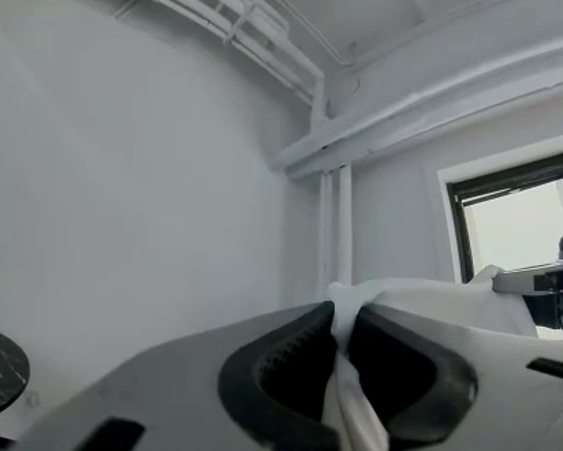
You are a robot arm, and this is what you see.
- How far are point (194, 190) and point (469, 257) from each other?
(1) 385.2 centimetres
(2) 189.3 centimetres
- 2
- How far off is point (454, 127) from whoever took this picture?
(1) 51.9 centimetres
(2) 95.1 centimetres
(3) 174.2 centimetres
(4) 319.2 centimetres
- 2
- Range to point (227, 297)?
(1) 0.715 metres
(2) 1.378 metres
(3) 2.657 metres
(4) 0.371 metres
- 2
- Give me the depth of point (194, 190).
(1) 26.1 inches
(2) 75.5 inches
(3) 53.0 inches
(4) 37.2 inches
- 3
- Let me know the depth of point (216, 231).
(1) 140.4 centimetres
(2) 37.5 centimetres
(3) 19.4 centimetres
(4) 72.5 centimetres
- 1
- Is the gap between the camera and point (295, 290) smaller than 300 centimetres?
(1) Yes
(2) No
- 1
